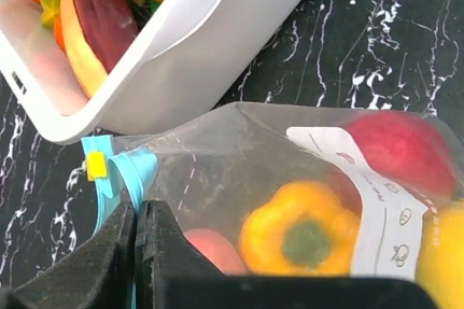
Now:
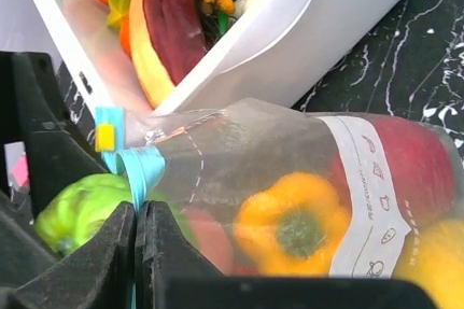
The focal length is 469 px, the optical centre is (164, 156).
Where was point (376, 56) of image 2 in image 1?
[304, 31]
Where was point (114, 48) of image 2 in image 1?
[50, 47]
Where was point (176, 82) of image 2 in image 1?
[109, 72]
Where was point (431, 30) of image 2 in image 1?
[353, 1]
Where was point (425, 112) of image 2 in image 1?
[354, 80]
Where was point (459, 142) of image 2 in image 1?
[387, 106]
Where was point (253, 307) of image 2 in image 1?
on the gripper
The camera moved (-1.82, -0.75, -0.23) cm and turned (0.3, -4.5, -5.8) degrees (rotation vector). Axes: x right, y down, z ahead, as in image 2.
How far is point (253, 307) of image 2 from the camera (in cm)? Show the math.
In image 1: it moves with the camera, so can't triangulate
Depth by eye ≈ 3.3 cm
